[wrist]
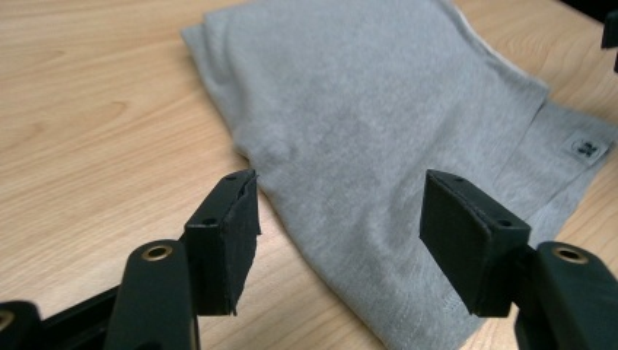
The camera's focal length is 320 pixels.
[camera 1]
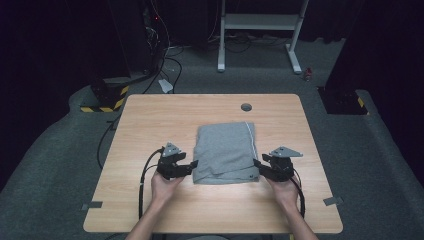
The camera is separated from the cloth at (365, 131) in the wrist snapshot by 7.2 inches.
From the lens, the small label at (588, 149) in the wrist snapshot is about 8.8 inches away.
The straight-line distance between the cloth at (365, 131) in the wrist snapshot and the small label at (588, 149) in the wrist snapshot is 6.8 inches.
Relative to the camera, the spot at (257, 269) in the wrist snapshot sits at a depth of 5.7 inches.
